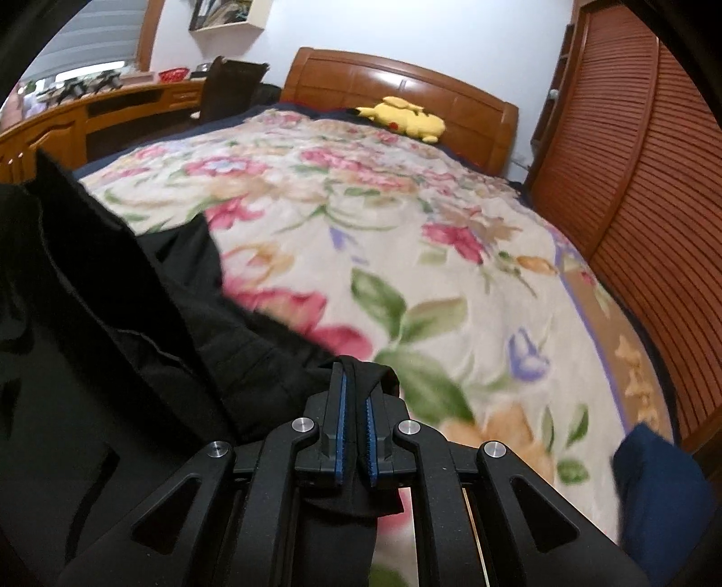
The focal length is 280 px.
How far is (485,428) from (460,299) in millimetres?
173

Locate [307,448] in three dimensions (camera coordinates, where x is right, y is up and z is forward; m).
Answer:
(-0.013, -0.041, 0.068)

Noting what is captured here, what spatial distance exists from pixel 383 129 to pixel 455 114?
511 millimetres

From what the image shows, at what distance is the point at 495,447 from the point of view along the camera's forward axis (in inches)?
2.39

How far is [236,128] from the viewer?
93.3 cm

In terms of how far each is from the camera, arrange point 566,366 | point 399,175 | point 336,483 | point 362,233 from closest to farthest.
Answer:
1. point 336,483
2. point 566,366
3. point 362,233
4. point 399,175

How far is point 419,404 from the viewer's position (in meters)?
0.209

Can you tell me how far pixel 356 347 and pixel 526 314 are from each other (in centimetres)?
27.3

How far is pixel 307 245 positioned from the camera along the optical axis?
360 millimetres

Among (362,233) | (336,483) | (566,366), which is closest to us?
(336,483)

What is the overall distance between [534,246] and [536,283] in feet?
0.453

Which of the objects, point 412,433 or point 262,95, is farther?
point 262,95

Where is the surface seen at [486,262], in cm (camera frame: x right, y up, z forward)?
(23.1, 6.4, 44.0)

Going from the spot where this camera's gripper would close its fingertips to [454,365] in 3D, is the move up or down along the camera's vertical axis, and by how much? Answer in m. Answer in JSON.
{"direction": "down", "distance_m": 0.027}

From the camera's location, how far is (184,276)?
23.3cm

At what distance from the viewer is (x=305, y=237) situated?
373mm

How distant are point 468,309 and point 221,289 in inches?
10.94

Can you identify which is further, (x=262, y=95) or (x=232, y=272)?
(x=262, y=95)

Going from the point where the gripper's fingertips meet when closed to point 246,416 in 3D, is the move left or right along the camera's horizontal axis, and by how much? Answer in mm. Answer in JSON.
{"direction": "left", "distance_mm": 63}

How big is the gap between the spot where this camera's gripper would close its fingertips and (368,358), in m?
0.114

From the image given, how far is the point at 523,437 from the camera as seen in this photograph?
19.9cm

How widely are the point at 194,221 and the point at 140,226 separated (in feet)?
0.414

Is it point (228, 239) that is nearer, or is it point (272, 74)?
point (228, 239)

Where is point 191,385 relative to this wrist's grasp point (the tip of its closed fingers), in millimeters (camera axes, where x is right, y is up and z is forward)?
(-104, -19, 20)

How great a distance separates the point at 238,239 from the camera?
0.337m

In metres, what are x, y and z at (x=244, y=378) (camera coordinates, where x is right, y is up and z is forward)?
(-0.062, -0.045, 0.146)

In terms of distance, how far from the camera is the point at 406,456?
2.58 inches
